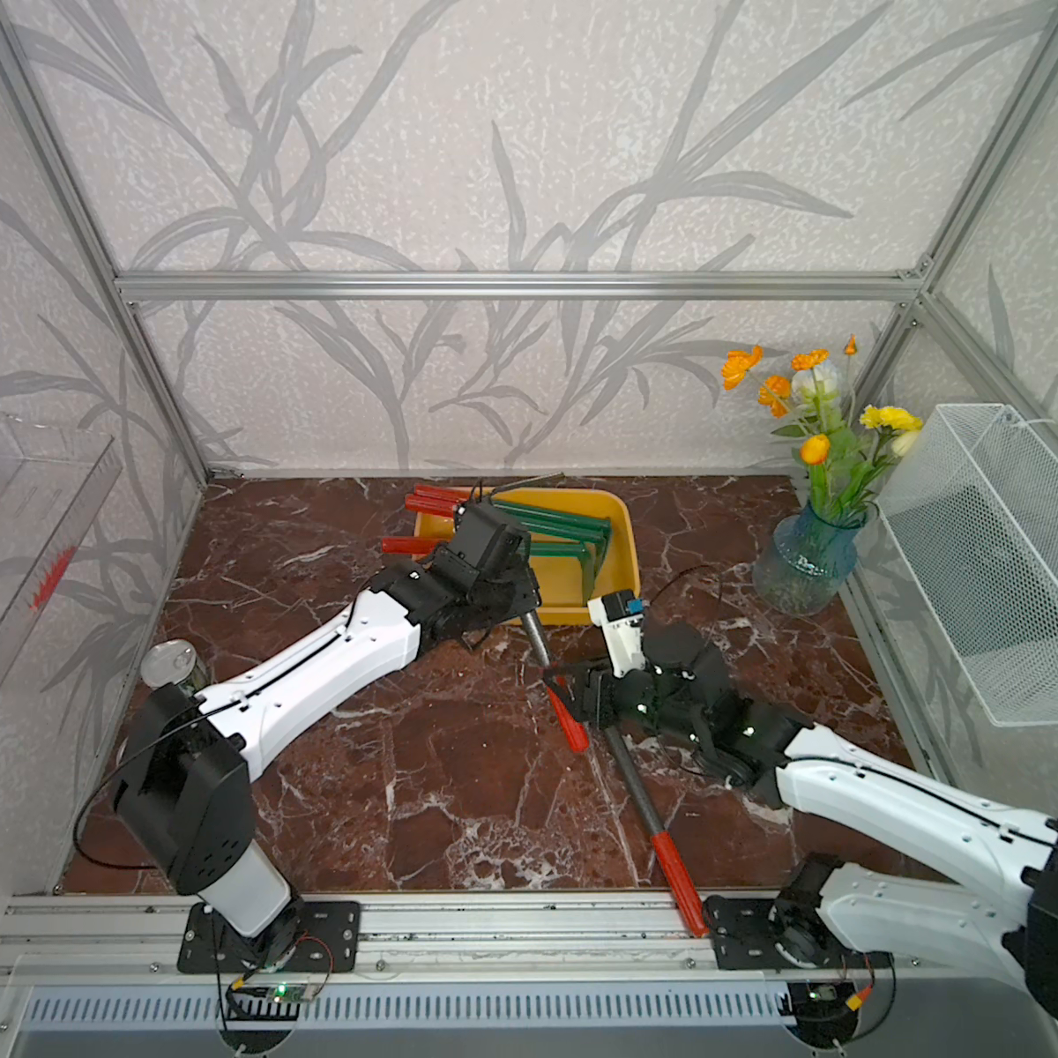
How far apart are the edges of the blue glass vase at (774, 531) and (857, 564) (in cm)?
12.3
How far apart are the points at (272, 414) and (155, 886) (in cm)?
74.6
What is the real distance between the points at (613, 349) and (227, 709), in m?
0.851
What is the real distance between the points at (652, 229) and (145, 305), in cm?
76.8
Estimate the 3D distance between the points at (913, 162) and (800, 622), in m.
0.659
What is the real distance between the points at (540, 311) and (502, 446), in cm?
28.7
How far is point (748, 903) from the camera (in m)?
0.770
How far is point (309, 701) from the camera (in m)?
0.490
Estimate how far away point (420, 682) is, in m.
0.965
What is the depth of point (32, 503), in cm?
76.9
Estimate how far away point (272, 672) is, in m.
0.488
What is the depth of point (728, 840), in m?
0.824
